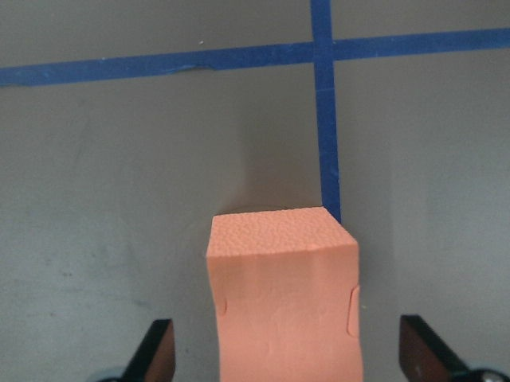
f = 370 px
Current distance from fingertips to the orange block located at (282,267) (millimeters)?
35 mm
